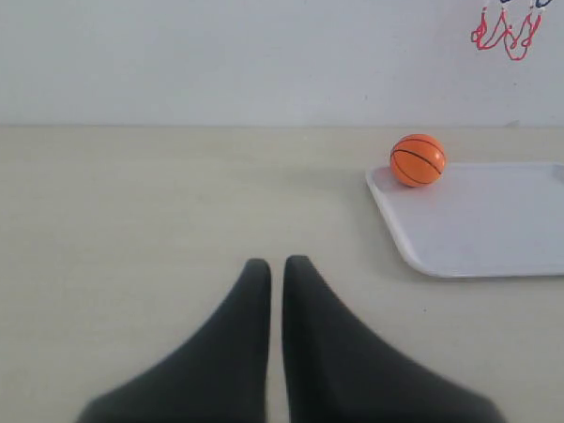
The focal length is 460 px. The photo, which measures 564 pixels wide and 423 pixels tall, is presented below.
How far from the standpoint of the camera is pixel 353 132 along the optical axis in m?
0.66

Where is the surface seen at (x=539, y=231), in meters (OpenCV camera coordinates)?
(0.254, 0.019, 0.465)

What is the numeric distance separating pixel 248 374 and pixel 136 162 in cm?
54.2

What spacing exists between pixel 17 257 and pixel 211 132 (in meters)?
0.31

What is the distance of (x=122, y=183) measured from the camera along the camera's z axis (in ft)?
1.73

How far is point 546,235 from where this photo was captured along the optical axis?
1.501ft

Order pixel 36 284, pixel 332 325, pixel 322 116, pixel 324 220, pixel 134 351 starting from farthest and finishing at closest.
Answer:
pixel 322 116 > pixel 324 220 > pixel 36 284 > pixel 134 351 > pixel 332 325

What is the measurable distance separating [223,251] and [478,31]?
0.45 meters

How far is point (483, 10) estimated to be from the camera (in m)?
0.59

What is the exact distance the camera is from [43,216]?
472 mm

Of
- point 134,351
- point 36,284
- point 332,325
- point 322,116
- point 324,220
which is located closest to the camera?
point 332,325

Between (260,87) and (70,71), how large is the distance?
25.6cm

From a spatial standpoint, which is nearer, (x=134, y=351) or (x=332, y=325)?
(x=332, y=325)

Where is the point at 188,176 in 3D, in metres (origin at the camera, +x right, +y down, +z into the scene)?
(-0.111, -0.041, 0.544)

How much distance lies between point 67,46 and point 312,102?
1.099 ft

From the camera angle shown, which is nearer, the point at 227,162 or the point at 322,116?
the point at 227,162

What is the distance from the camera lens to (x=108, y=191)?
0.51 metres

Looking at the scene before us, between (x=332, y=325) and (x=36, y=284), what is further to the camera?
(x=36, y=284)

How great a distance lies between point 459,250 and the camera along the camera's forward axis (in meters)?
0.44

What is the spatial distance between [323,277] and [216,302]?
3.71 inches

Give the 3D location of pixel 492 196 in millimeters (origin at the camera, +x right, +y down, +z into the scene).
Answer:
(233, -17, 517)

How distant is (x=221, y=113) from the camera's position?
0.66 m

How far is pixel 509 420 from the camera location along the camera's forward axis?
29.7 centimetres
